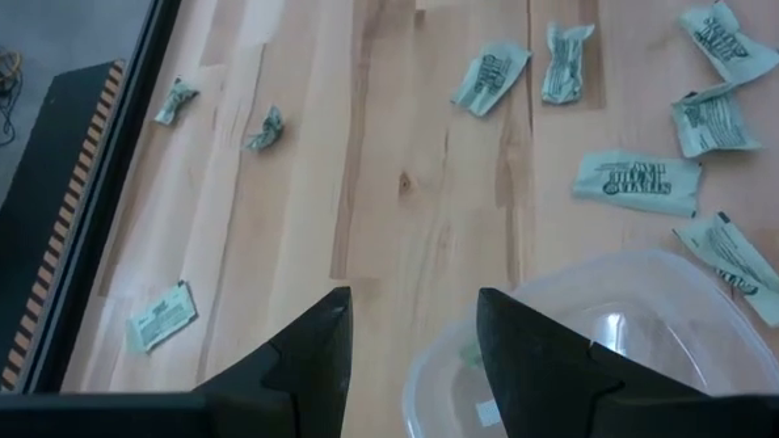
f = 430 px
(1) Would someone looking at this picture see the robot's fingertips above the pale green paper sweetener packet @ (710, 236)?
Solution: No.
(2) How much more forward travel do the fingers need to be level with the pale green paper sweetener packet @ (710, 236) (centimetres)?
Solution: Approx. 10.6 cm.
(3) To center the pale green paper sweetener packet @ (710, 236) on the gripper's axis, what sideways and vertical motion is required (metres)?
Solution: Shift 0.160 m right and 0.020 m down.
